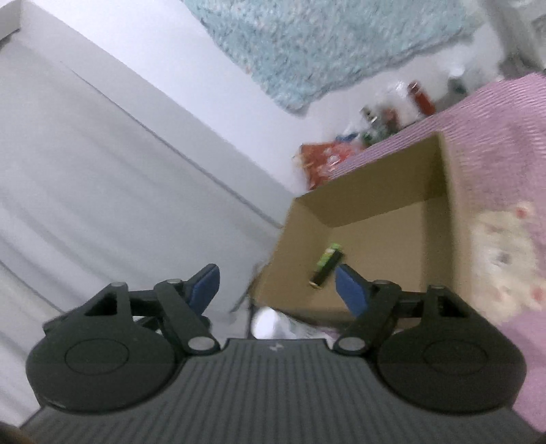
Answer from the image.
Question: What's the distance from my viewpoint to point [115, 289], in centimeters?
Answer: 7.3 centimeters.

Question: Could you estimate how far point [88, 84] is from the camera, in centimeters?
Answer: 102.4 centimeters.

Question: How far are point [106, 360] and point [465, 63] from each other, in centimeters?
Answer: 164.3 centimeters.

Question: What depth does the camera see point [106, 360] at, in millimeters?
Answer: 42 millimeters.

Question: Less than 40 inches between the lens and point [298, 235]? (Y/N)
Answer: Y.

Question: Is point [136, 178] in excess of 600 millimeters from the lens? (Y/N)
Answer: Y.

